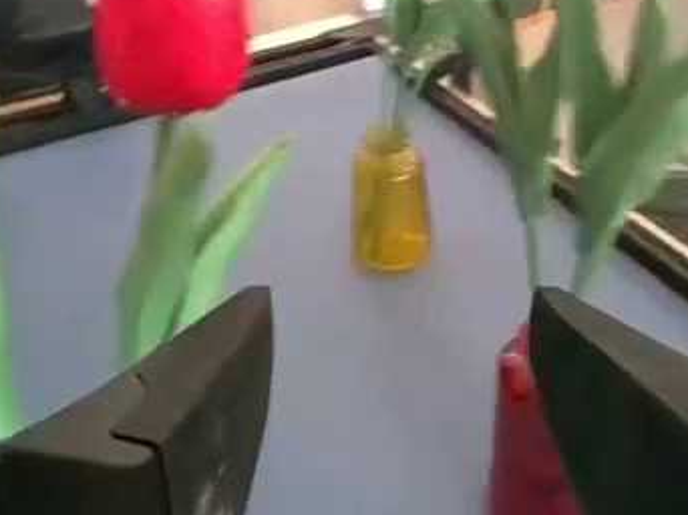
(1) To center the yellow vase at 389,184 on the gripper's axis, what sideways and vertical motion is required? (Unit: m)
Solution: It's 0.023 metres right and 0.102 metres down in the gripper's frame.
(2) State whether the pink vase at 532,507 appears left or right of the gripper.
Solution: Right, I think.
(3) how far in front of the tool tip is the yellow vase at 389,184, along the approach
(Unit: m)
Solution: The yellow vase at 389,184: 0.374 metres.
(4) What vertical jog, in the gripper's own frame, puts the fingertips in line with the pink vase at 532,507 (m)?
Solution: It's 0.202 metres down.
